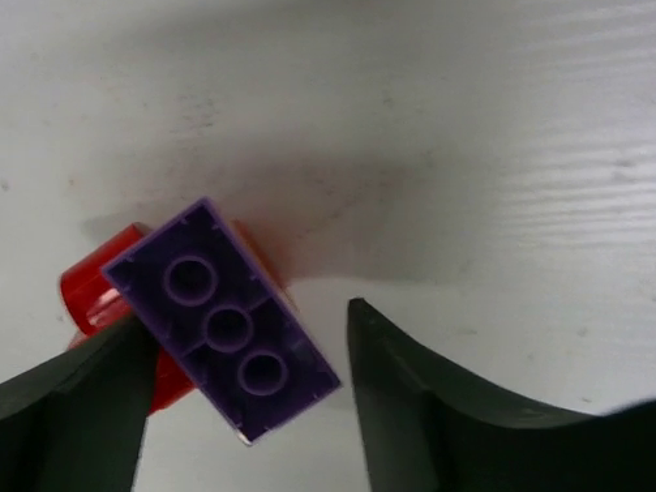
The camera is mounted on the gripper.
* **the purple brick major axis length:** 62 millimeters
* **the purple brick width:** 31 millimeters
* **camera-to-purple brick distance:** 131 millimeters
